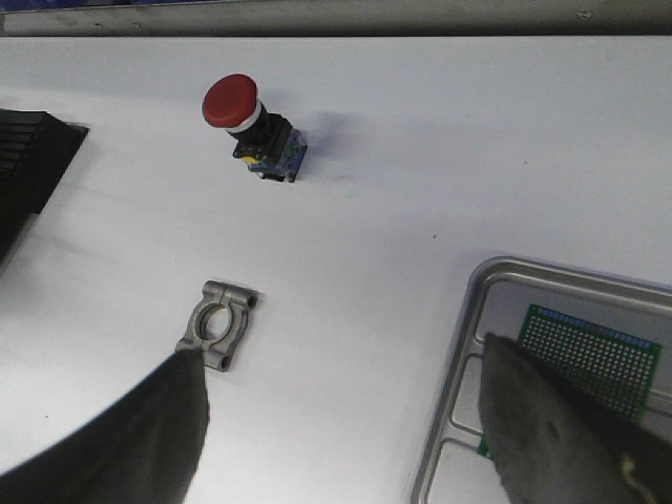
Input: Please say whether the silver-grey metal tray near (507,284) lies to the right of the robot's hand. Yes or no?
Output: Yes.
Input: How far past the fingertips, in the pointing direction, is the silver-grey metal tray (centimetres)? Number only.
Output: 15.6
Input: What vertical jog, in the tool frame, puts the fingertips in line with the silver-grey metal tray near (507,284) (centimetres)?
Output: down: 4.9
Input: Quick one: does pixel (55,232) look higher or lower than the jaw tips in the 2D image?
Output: Higher.
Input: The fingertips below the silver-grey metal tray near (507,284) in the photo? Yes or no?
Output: Yes.
